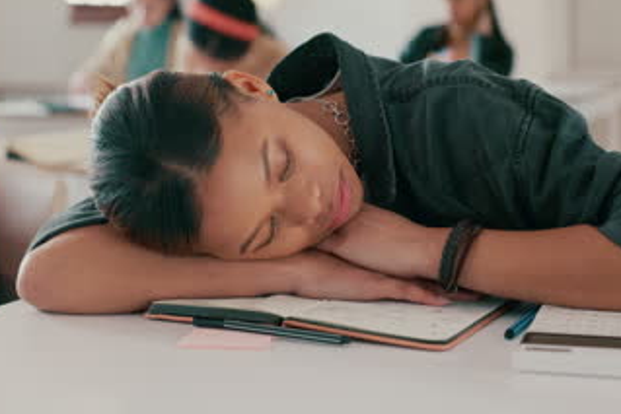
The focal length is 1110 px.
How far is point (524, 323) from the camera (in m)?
1.079
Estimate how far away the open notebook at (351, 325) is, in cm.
110.4
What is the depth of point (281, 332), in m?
1.080
